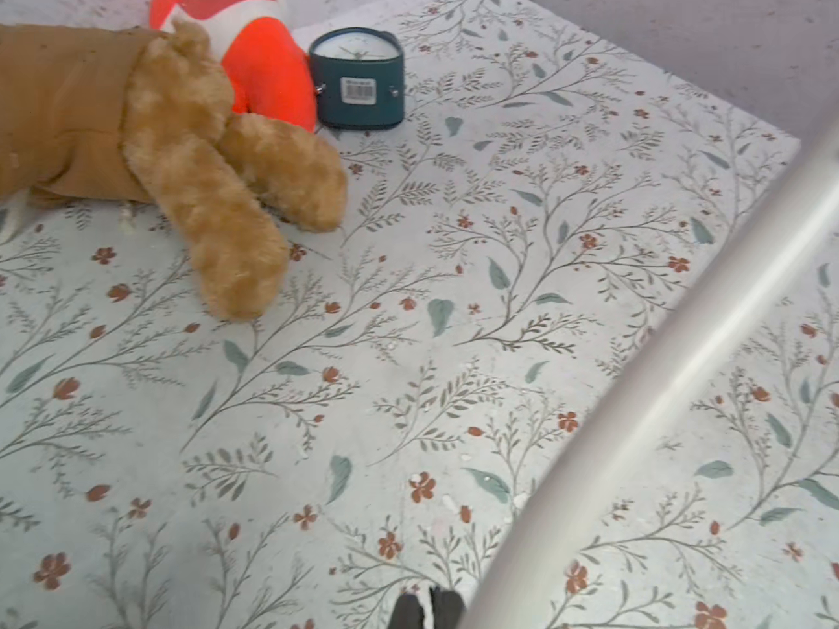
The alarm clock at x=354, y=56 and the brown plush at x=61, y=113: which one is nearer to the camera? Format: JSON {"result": "brown plush"}
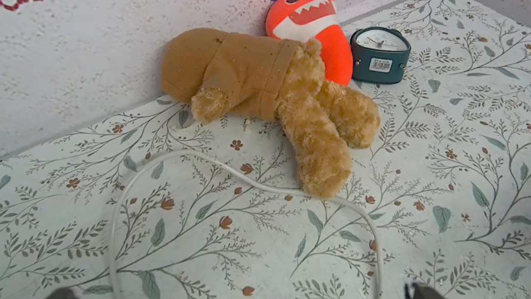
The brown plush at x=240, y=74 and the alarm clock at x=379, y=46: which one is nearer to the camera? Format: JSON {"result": "brown plush"}
